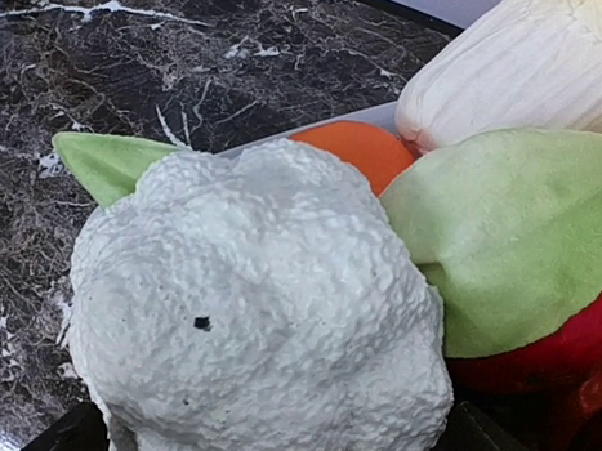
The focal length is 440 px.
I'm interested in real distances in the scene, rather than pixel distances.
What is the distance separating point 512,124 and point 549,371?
8.3 centimetres

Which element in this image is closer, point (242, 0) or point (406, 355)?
point (406, 355)

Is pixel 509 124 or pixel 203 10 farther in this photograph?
pixel 203 10

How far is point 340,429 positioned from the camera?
81 mm

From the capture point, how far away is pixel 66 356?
265 millimetres

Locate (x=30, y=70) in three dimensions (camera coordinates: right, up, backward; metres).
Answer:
(-0.242, 0.138, -0.327)

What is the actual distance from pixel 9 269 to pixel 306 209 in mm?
291

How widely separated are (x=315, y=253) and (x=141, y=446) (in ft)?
0.194

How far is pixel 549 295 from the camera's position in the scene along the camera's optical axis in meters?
0.092

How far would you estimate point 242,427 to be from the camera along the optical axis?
0.253ft

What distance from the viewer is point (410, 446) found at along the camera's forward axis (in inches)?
3.37

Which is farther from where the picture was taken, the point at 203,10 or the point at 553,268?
the point at 203,10

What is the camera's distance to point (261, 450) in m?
0.077

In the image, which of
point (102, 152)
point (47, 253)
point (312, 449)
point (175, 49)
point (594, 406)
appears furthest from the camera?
point (175, 49)

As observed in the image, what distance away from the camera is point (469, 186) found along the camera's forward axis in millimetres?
104

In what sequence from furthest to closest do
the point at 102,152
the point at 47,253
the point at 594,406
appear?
the point at 47,253 → the point at 102,152 → the point at 594,406

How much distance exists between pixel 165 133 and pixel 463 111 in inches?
9.11

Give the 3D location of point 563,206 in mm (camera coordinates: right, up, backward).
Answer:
(63, 4, -92)

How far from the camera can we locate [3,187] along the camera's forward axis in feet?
0.971

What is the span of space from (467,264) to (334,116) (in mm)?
239

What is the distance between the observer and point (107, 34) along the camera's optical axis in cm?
33.8

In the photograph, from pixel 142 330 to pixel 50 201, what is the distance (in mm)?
270

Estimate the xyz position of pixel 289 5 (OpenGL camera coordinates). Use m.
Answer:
(-0.008, 0.191, -0.351)
